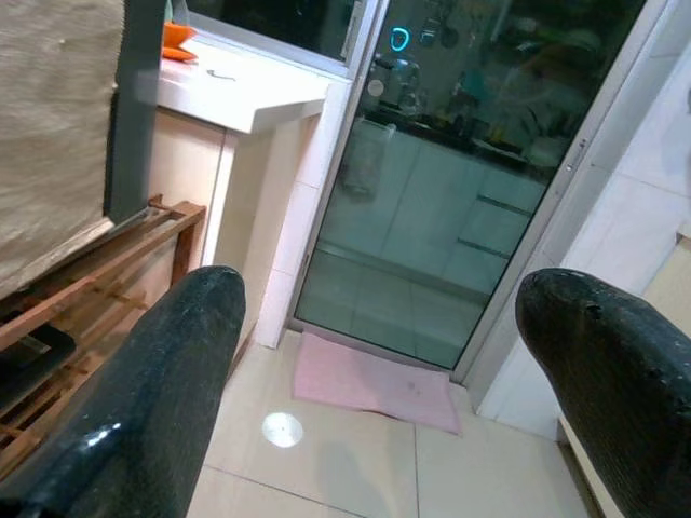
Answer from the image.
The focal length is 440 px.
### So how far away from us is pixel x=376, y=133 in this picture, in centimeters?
122.7 cm.

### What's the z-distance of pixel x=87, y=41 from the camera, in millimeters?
It's about 334 mm away.

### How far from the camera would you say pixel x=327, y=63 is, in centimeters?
Maybe 105.3 cm.

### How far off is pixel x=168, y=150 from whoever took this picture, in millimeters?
630 mm, roughly.

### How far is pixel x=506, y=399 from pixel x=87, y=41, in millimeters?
Straight line: 1338 mm.

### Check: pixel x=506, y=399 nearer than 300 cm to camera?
yep

